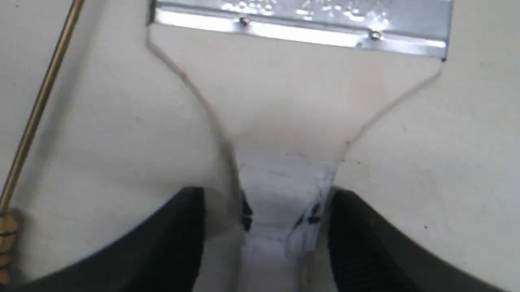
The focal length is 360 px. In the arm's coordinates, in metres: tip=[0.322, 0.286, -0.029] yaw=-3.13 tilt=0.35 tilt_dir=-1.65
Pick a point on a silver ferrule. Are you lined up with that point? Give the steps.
Silver ferrule: pixel (300, 20)
Spot straight below the gripper: (266, 216)
Offset right in the picture: about 0.010 m
Offset up in the picture: about 0.065 m
Picture right, in the arm's axes = (cos(yaw), sin(yaw)) = (cos(-3.13), sin(-3.13)) = (-1.000, -0.012)
Picture up, in the arm's axes = (-sin(yaw), cos(yaw)) = (0.012, -1.000)
Move = offset right * picture right + offset up * picture up = 0.010 * (-1.000, -0.012) + 0.065 * (0.012, -1.000) = (-0.009, -0.065) m
New position = tip + move = (0.322, 0.286) + (-0.009, -0.065) = (0.313, 0.221) m
Distance to move = sqrt((-0.009)^2 + (-0.065)^2) = 0.066 m
Lined up (within 0.02 m)? 0.066 >= 0.02, so no
